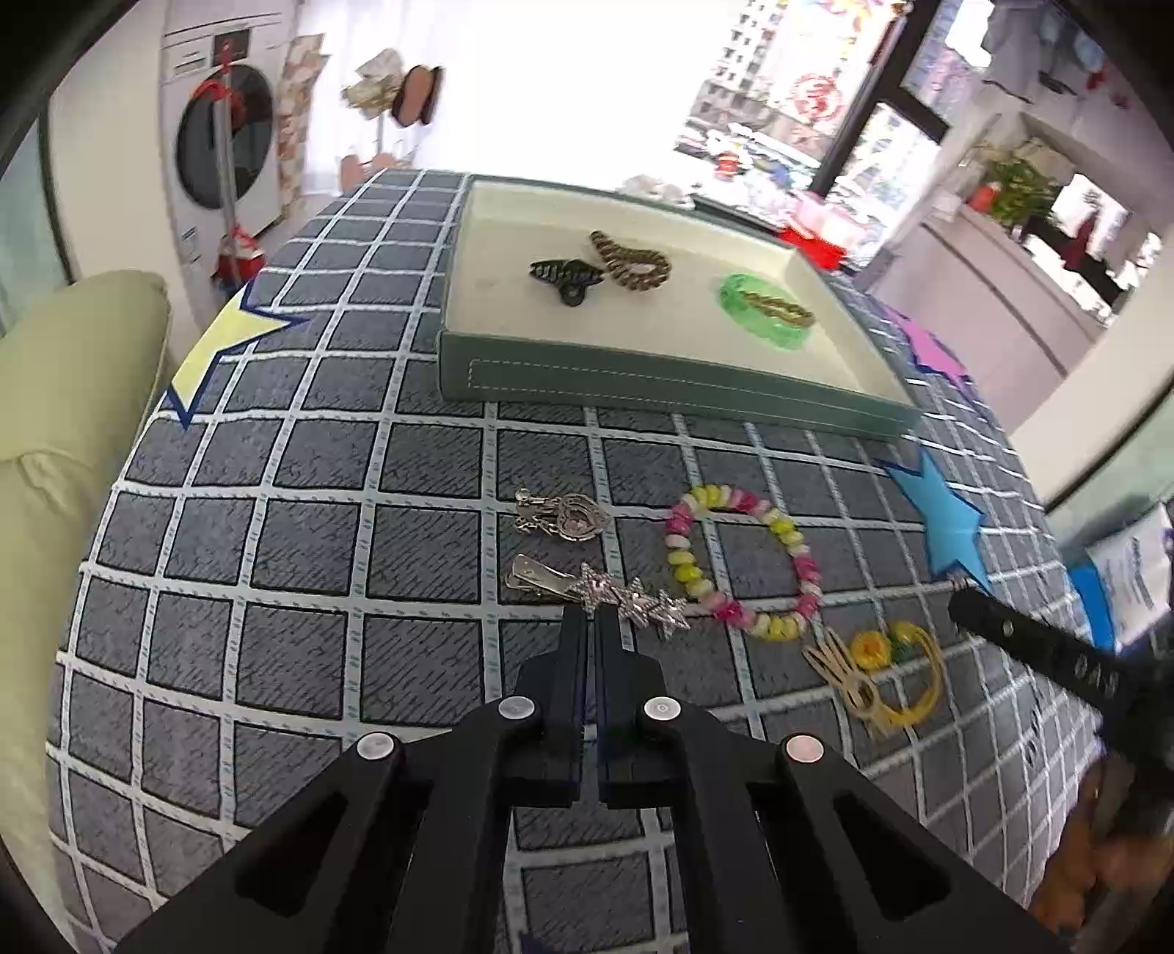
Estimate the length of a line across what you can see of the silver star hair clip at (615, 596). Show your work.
True size ≈ 6.2 cm
Edges: (513, 563), (687, 620)
Size in the image = √((687 - 513)² + (620 - 563)²) = 183 px
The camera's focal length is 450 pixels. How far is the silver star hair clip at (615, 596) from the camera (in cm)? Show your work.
Distance from the camera = focal length · true size / size in the image = 450 · 6.2 / 183 = 15.2 cm
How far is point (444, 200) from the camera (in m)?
0.290
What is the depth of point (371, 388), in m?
0.172
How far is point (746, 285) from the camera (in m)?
0.295
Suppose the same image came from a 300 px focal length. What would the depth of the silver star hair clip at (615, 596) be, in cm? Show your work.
Distance from the camera = focal length · true size / size in the image = 300 · 6.2 / 183 = 10.2 cm
